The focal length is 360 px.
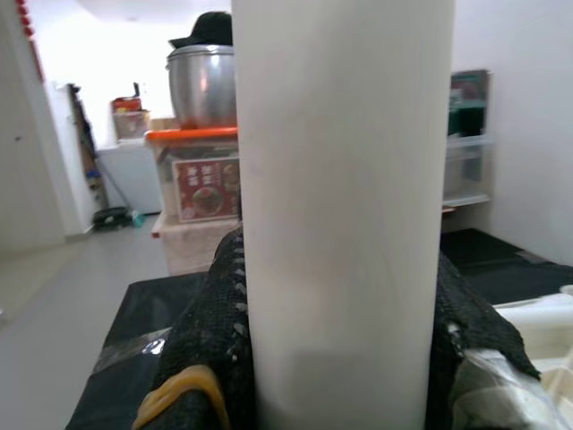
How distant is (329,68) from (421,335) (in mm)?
45

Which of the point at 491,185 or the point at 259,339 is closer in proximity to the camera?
the point at 259,339

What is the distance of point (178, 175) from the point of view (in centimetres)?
111.8

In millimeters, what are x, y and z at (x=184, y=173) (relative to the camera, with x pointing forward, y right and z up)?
(1119, -326, 125)

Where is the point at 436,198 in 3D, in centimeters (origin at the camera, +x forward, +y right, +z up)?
(6.1, 2.5, 0.3)

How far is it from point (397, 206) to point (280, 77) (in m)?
0.029

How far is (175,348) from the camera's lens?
57 mm

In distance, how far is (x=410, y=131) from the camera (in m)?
0.060

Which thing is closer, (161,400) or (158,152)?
(161,400)

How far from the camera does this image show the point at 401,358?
0.186ft

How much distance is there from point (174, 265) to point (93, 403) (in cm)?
68.9

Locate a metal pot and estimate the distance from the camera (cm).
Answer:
(201, 84), 112.0 cm

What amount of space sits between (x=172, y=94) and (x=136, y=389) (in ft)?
3.105

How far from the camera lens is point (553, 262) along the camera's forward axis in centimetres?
78.2

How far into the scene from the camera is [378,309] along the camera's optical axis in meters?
0.054

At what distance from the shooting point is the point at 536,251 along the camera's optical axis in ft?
2.683

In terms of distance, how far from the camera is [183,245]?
1.133 metres

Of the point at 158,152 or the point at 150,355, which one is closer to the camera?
the point at 150,355
